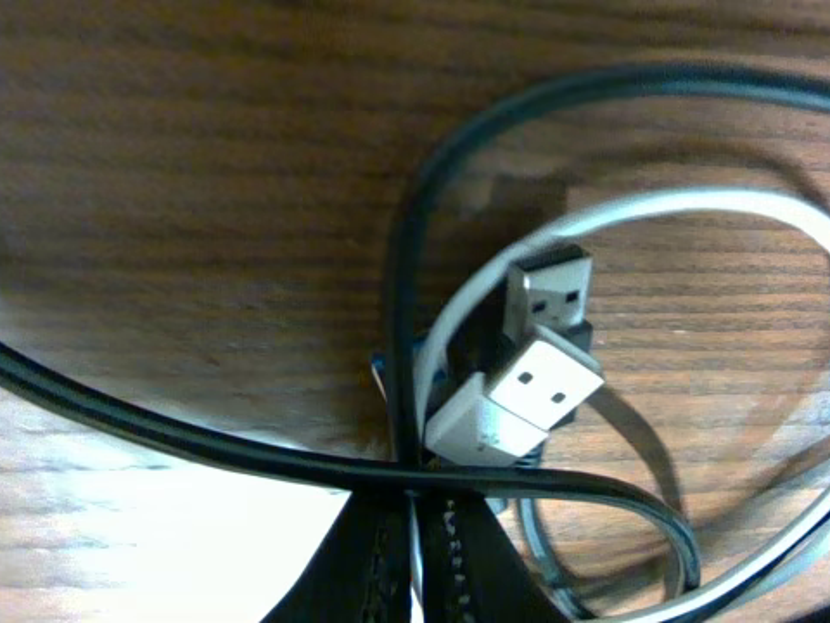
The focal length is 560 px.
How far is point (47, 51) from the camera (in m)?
0.064
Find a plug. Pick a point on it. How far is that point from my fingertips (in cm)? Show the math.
Where the fingertips would meet: at (412, 511), depth ≈ 9.5 cm
Plug: at (549, 276), depth ≈ 8.1 cm
Forward = object depth - fingertip depth = 8.1 - 9.5 = -1.4 cm
Right of the fingertips ≈ 2.0 cm
Down from the fingertips ≈ -3.9 cm
Total distance = sqrt(forward^2 + right^2 + down^2) = sqrt((-1.4)^2 + 2.0^2 + (-3.9)^2) = 4.6 cm
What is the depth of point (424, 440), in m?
0.092
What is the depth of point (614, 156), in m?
0.084
